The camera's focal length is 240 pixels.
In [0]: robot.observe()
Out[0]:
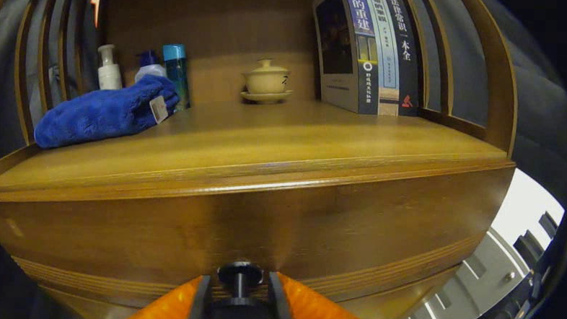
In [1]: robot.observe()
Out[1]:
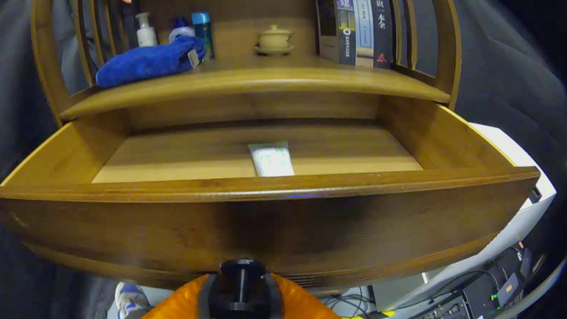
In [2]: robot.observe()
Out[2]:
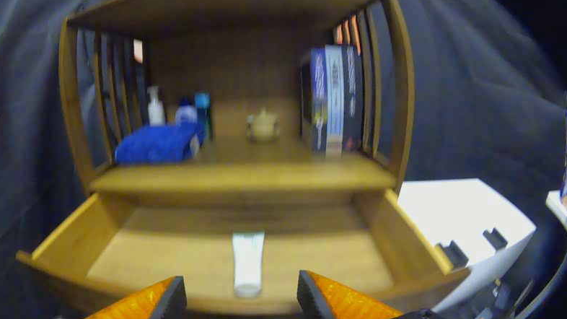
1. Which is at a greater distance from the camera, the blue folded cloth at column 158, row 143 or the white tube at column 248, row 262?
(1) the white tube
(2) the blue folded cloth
(2)
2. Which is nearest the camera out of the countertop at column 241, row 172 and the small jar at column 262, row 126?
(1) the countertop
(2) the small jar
(1)
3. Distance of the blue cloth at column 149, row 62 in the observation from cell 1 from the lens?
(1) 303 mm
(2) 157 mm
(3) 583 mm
(1)
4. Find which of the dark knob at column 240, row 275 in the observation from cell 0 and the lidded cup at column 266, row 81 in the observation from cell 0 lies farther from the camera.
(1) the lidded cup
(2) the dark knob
(1)
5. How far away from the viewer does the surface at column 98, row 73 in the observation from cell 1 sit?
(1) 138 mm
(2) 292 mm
(2)
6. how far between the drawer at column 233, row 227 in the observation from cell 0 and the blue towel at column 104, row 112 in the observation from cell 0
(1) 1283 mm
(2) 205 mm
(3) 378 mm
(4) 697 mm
(2)
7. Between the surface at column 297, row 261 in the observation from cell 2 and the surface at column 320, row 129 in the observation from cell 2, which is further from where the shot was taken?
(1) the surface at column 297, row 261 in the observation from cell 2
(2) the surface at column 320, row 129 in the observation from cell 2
(2)
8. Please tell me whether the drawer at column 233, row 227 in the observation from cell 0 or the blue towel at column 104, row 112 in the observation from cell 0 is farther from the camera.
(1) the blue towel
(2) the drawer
(1)
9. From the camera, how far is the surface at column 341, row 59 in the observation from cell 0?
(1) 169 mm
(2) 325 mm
(2)
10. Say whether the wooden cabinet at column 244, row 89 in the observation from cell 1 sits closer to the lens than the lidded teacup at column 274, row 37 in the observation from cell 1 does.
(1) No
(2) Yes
(2)
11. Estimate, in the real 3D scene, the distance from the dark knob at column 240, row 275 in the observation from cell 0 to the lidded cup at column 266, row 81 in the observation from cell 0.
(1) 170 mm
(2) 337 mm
(2)
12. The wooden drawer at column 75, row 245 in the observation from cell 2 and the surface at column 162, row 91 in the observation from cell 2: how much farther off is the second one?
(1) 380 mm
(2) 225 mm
(1)
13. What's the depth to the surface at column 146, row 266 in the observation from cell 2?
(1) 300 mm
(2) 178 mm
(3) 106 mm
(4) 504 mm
(1)
